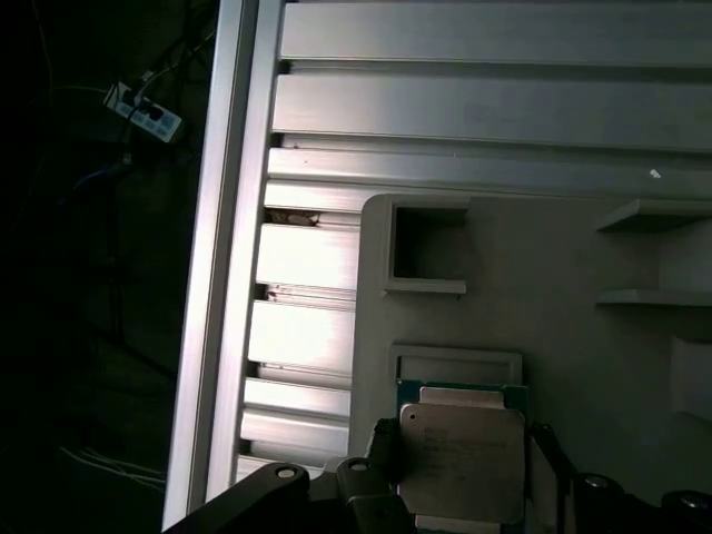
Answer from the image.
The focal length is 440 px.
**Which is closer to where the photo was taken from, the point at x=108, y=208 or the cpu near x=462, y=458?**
The cpu near x=462, y=458.

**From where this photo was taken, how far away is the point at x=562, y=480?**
118 mm.

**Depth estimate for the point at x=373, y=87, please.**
225 mm.

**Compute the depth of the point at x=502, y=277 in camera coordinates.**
201 mm.

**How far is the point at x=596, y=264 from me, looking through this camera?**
195 mm.

